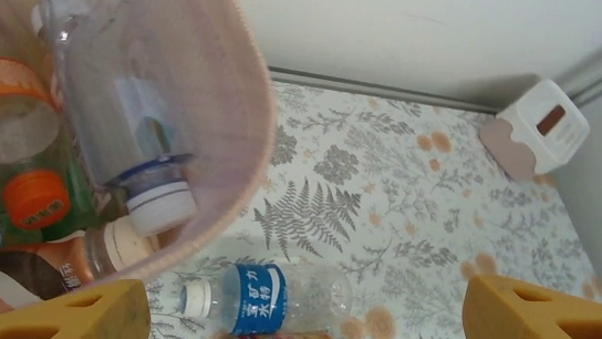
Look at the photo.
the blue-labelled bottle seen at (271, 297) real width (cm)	5.9
